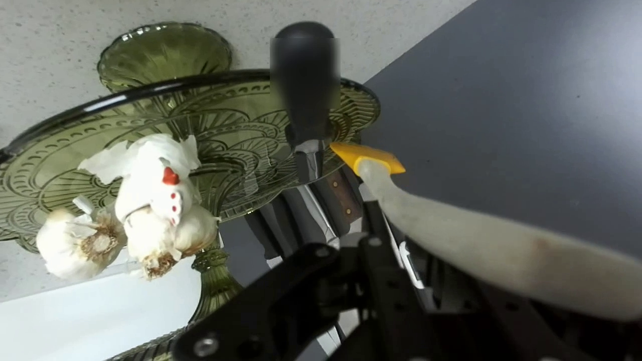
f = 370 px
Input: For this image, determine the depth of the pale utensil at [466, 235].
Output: It's 120mm away.
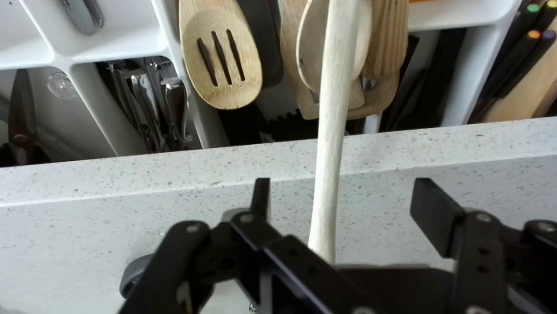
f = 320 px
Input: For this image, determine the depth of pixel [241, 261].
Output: It's 117mm away.
